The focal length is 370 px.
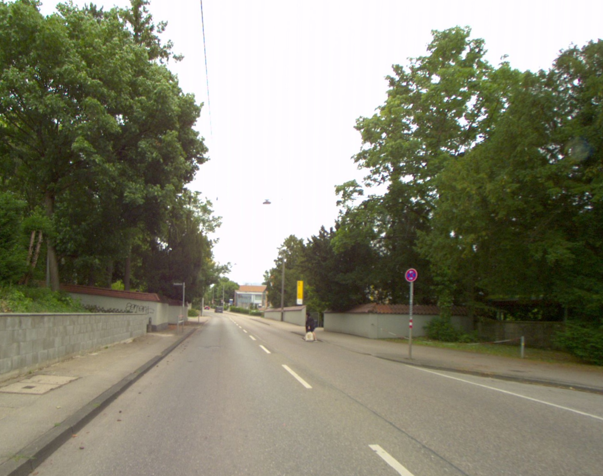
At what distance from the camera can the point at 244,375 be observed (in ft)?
27.8

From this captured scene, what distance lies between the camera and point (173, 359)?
11406 millimetres

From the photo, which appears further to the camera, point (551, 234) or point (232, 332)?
point (232, 332)

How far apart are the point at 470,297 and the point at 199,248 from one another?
16768mm

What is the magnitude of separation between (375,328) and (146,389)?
55.0 feet

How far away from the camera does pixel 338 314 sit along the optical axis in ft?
90.4

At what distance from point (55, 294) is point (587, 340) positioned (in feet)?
59.1

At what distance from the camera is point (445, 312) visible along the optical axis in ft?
73.1

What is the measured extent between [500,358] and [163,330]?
58.0 feet

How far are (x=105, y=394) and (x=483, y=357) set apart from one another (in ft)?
43.7

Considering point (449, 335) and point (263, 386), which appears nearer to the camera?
point (263, 386)

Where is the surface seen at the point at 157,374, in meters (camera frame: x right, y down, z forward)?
(-3.64, 3.38, 8.50)

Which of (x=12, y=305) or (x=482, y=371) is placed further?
(x=482, y=371)

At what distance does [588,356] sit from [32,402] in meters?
15.1

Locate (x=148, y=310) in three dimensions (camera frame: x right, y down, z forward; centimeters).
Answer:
(-900, 410, 2028)

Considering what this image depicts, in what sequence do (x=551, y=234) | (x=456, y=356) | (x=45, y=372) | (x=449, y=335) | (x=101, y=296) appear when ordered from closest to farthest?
1. (x=45, y=372)
2. (x=551, y=234)
3. (x=456, y=356)
4. (x=101, y=296)
5. (x=449, y=335)

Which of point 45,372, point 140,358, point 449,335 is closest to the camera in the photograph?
point 45,372

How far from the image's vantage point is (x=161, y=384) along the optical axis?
7.35 metres

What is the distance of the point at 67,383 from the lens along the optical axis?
6218 millimetres

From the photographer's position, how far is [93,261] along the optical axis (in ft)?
50.4

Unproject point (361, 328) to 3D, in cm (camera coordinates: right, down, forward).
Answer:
(340, 550, 2312)

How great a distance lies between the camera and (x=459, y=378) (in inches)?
402

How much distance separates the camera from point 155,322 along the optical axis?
20318 mm
